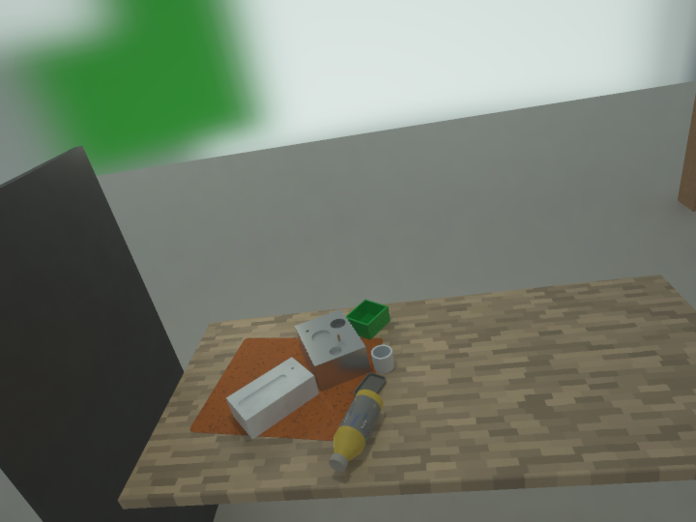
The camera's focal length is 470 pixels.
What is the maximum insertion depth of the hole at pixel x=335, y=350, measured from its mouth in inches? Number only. 0.3
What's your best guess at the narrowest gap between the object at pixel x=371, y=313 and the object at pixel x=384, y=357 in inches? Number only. 3.0
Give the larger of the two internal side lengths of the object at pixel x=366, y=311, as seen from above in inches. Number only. 3.0
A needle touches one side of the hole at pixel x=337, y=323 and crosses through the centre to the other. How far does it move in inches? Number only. 1.4
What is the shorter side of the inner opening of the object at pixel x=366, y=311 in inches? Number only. 2.5
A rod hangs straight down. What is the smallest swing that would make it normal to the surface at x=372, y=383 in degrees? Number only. 0
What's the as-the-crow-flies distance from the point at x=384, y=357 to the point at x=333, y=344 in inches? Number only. 4.4
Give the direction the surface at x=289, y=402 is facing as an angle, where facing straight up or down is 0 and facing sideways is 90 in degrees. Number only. 90
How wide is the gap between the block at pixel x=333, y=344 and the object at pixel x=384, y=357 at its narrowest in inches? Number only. 0.3
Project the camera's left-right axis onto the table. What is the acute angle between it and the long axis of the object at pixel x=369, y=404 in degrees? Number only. 66
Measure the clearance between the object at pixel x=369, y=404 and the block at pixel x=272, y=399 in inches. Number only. 3.9
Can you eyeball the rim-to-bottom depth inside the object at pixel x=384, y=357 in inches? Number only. 1.5
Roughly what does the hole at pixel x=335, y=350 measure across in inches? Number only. 1.1
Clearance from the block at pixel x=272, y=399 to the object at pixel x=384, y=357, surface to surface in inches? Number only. 5.1
